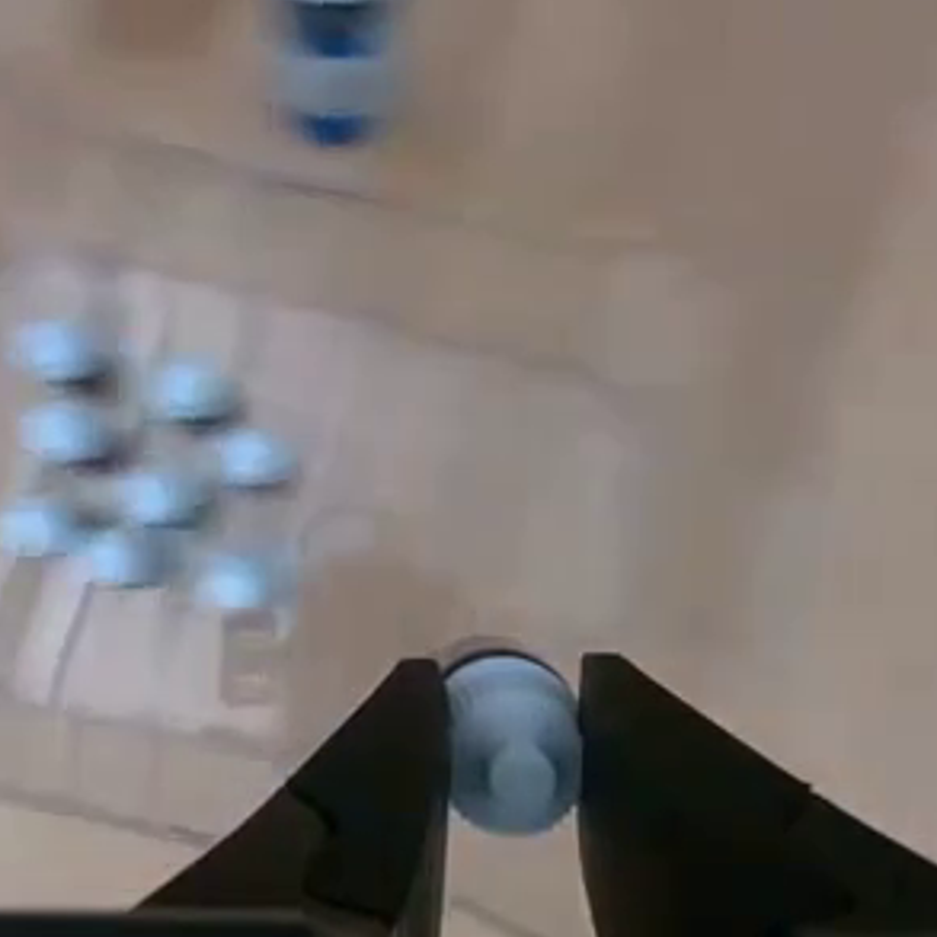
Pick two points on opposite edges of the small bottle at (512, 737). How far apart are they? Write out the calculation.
Actual size ≈ 1.7 cm
Edge pixels: (508, 652), (518, 837)
Size in pixels = √((518 − 508)² + (837 − 652)²) = 185 px
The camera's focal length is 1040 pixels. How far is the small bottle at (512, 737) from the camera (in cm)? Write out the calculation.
Depth = focal length × actual size / size in pixels = 1040 × 1.7 / 185 = 9.6 cm
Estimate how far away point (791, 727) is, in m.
0.339
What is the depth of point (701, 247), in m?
0.352
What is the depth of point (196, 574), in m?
0.332
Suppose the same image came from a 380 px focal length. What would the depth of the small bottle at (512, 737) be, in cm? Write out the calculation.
Depth = focal length × actual size / size in pixels = 380 × 1.7 / 185 = 3.5 cm
